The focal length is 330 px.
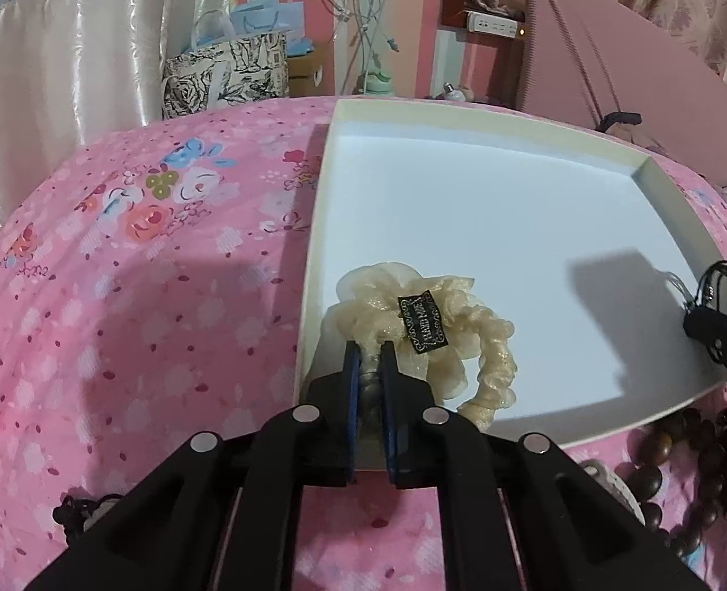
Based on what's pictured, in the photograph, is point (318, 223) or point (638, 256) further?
point (638, 256)

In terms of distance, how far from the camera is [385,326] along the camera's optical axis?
0.128 m

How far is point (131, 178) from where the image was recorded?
0.203 m

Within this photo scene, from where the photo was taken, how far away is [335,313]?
0.142 m

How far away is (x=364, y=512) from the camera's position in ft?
0.344

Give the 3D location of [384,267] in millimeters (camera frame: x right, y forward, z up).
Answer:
(10, 155, 13)

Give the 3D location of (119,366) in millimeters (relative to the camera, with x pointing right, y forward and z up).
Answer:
(-122, 128, -38)

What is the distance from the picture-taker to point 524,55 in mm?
631

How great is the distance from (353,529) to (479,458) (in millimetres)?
71

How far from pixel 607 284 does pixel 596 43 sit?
954 mm

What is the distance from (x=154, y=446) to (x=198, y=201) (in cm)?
15.4

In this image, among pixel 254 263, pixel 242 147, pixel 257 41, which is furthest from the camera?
pixel 257 41

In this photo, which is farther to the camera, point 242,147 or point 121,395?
point 242,147

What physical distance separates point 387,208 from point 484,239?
62 mm

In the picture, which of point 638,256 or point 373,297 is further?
point 638,256

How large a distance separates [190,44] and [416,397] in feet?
2.547

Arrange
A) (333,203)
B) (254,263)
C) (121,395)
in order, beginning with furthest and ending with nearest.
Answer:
(333,203), (254,263), (121,395)

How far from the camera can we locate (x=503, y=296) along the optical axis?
0.530 feet

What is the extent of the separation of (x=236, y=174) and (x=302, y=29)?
77.0cm

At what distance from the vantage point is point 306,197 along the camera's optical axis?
0.202 meters

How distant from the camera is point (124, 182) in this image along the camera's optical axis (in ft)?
0.654

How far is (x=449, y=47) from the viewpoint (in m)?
0.721

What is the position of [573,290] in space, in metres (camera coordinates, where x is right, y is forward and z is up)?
(0.124, 0.165, 0.001)
